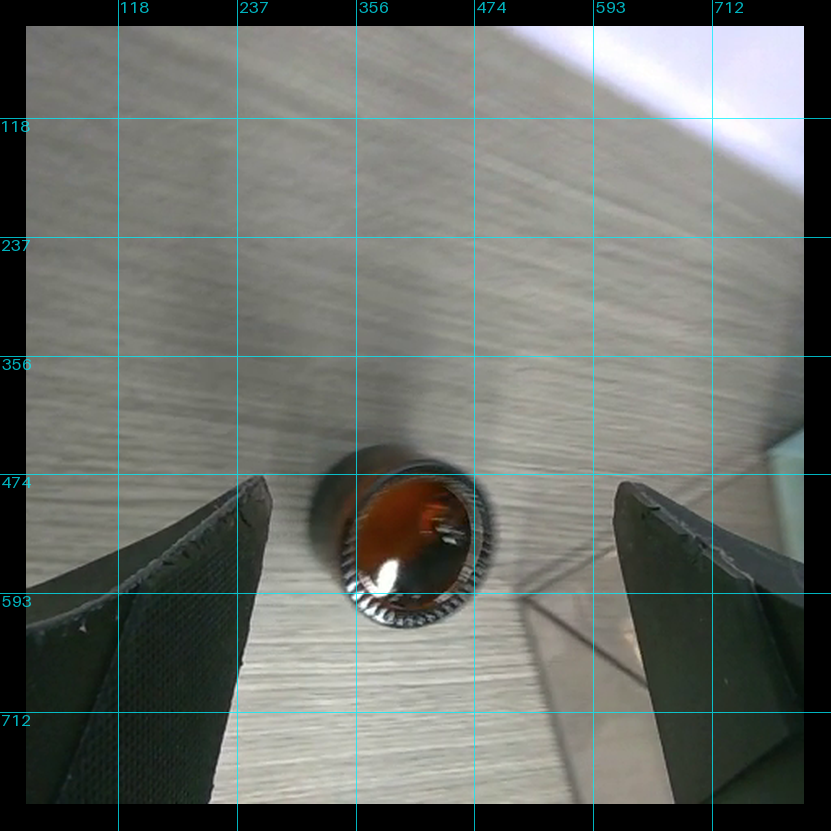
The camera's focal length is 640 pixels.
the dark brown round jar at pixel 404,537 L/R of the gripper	Left
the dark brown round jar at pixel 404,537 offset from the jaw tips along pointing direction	1 centimetre
